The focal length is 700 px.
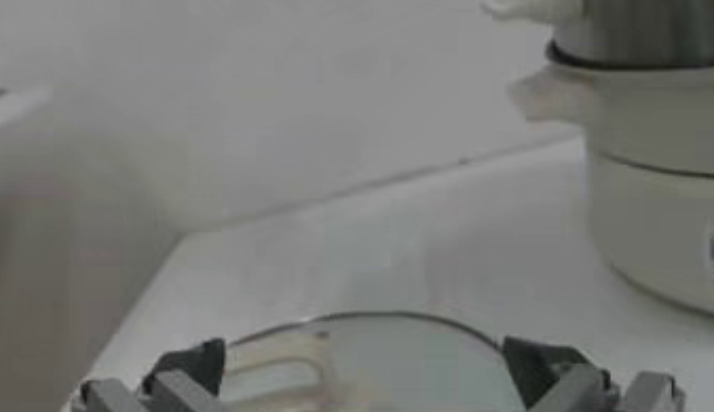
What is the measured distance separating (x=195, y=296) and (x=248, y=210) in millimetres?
187

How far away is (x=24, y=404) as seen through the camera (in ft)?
2.905

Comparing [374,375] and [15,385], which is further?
[15,385]

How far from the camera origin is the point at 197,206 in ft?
2.569

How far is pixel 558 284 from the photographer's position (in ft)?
1.553

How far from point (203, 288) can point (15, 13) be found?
36.5 centimetres

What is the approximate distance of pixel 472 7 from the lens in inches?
27.53

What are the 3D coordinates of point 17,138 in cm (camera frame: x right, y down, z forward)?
(-38.1, -7.6, 76.0)

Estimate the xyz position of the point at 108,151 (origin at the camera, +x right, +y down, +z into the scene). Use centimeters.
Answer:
(-27.8, -6.1, 76.2)

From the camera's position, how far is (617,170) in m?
0.402

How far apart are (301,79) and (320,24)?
6.0 centimetres

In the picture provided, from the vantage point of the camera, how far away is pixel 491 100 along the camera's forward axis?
2.402ft

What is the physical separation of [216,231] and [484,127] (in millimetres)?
313

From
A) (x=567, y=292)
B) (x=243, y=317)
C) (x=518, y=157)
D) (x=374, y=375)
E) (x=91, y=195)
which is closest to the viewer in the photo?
(x=374, y=375)

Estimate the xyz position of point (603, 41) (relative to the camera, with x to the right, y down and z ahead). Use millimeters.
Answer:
(130, -87, 370)

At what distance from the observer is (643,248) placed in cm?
40.2

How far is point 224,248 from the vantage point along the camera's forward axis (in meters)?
0.710

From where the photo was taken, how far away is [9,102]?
621 millimetres

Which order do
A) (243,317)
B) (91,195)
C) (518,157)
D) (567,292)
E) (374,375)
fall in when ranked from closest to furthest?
(374,375) < (567,292) < (243,317) < (518,157) < (91,195)

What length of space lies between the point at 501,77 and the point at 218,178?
1.066ft

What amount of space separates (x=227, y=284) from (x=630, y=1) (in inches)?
16.37

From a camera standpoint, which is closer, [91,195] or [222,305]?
[222,305]

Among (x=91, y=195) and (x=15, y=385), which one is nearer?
(x=91, y=195)
